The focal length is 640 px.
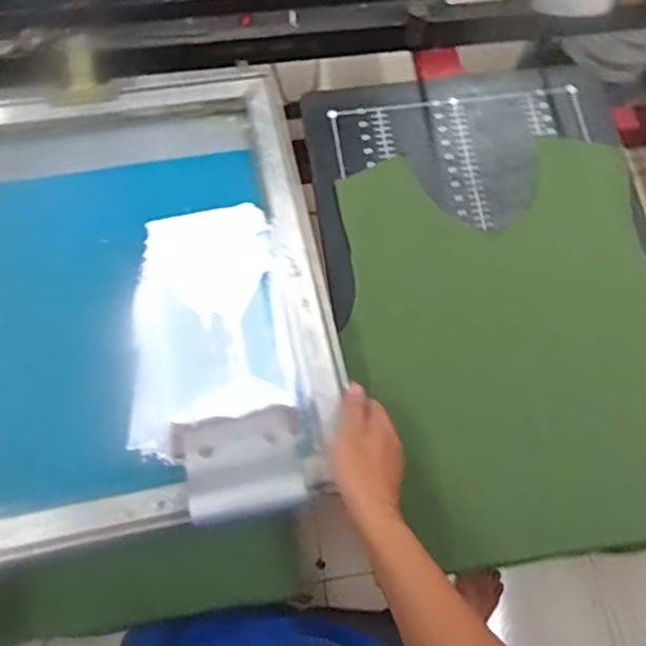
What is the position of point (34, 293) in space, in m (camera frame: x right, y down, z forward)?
(-0.302, -0.031, 0.672)

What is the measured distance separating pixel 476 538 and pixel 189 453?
31.3cm

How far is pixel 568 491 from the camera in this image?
26.68 inches

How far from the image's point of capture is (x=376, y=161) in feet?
2.621

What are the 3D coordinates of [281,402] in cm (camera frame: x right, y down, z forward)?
(-4.2, 8.0, 64.5)

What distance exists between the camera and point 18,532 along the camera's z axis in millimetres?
555

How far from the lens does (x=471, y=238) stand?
768 millimetres

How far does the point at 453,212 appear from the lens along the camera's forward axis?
78.2cm

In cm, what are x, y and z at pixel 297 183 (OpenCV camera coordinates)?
(-2.9, -15.8, 72.9)

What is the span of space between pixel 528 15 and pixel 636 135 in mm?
222

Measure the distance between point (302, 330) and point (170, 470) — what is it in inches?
7.42

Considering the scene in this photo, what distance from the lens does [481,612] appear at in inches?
52.03

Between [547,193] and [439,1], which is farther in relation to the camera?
[439,1]

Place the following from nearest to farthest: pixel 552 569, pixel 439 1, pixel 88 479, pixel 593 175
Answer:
pixel 88 479 → pixel 593 175 → pixel 439 1 → pixel 552 569

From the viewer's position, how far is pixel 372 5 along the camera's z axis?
0.880 metres

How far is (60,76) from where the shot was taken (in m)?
0.772

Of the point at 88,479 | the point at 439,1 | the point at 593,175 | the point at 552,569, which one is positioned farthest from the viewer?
the point at 552,569

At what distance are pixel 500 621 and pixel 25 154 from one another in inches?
49.67

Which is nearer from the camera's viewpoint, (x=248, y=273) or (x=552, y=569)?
(x=248, y=273)

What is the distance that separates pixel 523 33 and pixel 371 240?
377mm

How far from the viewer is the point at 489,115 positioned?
0.816 m

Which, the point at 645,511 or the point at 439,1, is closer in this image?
the point at 645,511

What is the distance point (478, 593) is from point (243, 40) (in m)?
1.131
